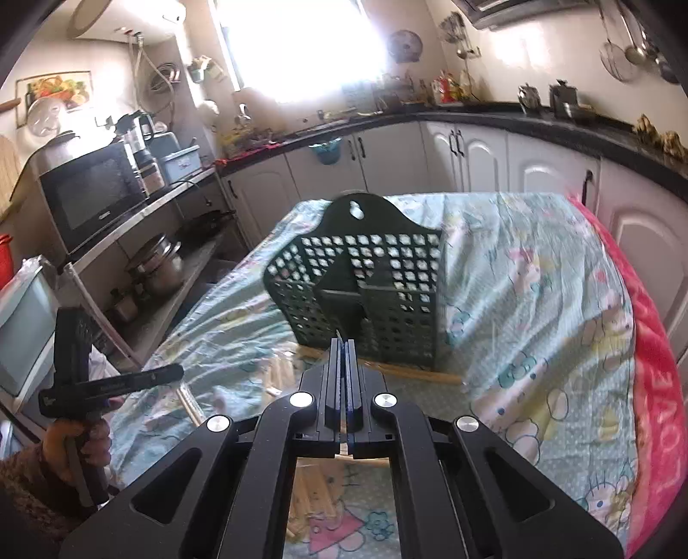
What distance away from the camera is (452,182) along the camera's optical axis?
124.9 cm

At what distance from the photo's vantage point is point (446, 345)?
26.8 cm

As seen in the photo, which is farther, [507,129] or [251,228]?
[251,228]

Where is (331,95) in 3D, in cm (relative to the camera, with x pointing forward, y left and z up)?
(165.3, 8.0, 142.7)

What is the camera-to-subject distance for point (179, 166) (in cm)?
108.1

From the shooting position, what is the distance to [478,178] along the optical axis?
0.971 m

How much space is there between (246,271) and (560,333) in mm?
557

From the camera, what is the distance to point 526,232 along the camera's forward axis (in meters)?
0.380

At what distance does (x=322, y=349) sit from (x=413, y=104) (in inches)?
70.60

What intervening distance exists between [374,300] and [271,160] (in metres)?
1.461

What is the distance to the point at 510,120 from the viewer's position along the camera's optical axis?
1.884 feet

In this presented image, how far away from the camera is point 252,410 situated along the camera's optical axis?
26.4 centimetres

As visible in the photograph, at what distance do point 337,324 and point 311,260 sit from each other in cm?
9.7

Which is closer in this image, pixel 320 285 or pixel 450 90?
pixel 320 285

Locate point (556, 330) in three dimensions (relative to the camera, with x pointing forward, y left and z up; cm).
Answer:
(22.5, -24.5, -5.4)

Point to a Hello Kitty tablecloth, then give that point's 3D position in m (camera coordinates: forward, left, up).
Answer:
(538, 309), at (0.258, -0.241, -0.034)

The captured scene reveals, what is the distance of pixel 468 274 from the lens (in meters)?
0.347

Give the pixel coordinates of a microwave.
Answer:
(92,195)

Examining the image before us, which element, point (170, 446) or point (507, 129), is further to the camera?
point (507, 129)
